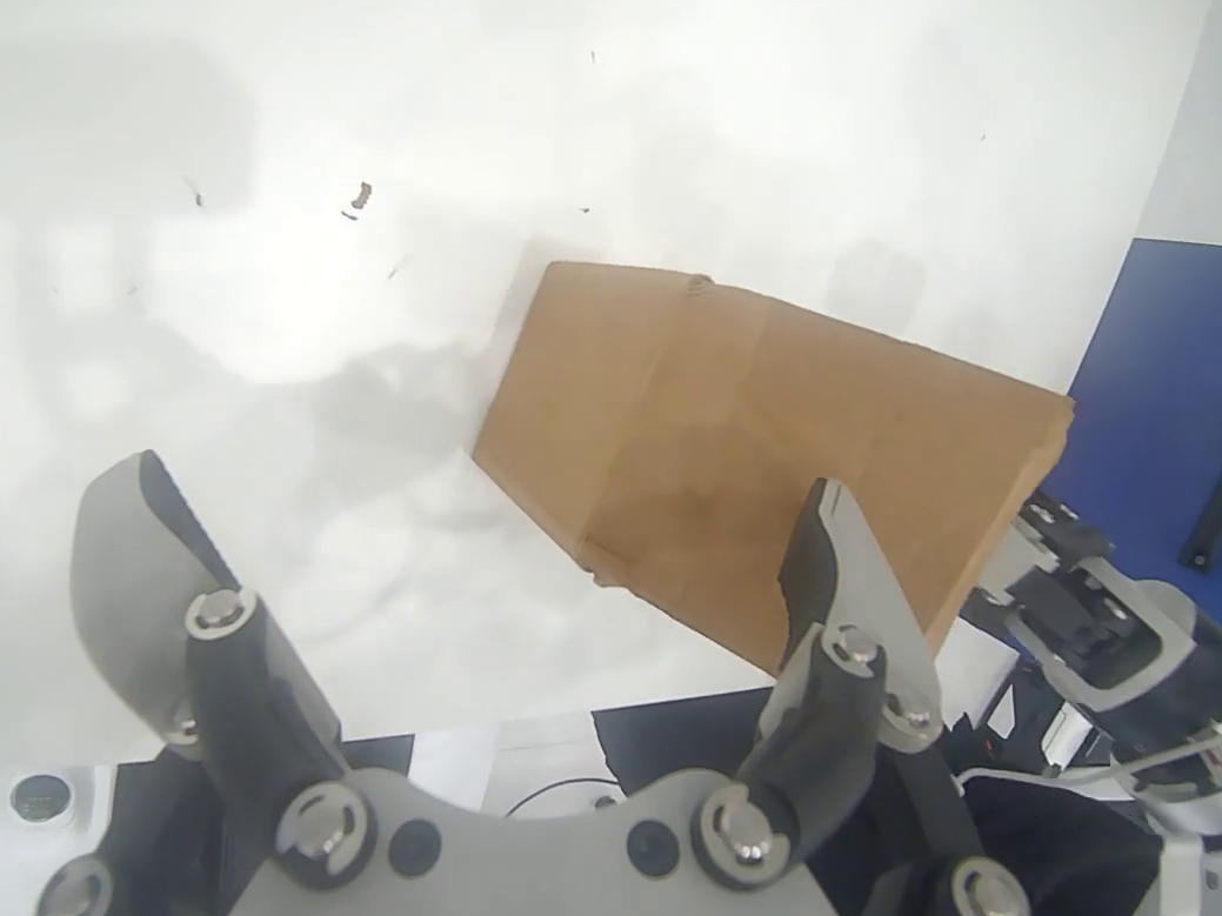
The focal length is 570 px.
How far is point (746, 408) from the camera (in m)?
0.14
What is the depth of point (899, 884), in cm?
6.8
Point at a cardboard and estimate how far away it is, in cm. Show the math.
Position in the image: (666, 418)
Opposite edges: (498, 389), (985, 558)
Size in the image = sqrt((985 - 498)^2 + (558 - 389)^2) = 515 px
True size ≈ 14.7 cm
Depth = focal length * true size / size in the image = 570 * 14.7 / 515 = 16.3 cm
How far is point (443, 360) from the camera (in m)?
0.20
